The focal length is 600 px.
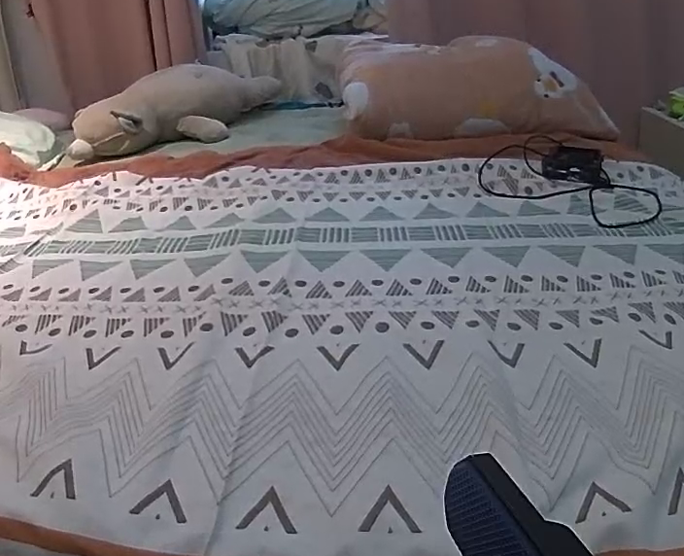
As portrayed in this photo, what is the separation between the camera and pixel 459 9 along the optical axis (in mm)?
1667

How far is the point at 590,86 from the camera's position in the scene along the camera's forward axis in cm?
168.3

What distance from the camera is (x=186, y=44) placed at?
1.734 m

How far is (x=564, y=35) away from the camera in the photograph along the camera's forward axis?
1.648 m

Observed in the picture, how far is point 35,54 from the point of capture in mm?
1768

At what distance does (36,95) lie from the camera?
5.945ft

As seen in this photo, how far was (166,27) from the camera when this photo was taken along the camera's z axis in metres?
1.714

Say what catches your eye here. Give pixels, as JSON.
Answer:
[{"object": "white bedspread", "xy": [299, 330]}]
